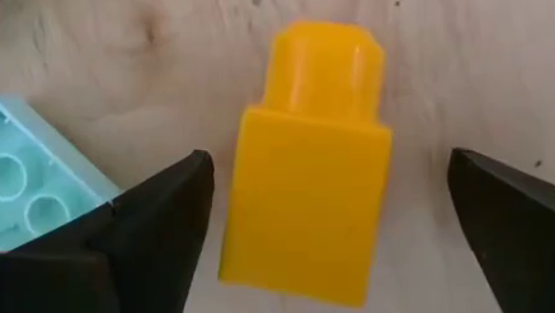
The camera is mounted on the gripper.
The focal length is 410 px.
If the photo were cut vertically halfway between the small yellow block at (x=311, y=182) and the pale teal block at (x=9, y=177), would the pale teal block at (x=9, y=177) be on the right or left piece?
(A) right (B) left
B
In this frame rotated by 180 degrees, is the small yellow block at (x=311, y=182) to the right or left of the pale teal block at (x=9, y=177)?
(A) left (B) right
A
